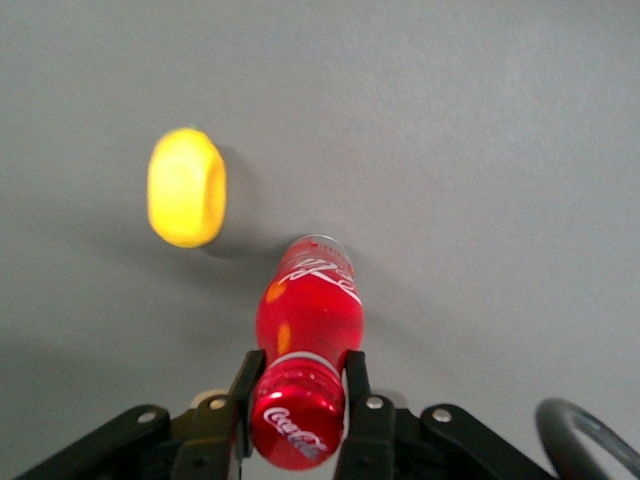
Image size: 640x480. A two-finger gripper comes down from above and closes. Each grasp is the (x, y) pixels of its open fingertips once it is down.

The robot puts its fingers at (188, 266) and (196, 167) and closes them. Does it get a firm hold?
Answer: No

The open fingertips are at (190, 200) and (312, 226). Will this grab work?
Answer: No

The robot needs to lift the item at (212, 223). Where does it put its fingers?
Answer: [[142, 213], [251, 177]]

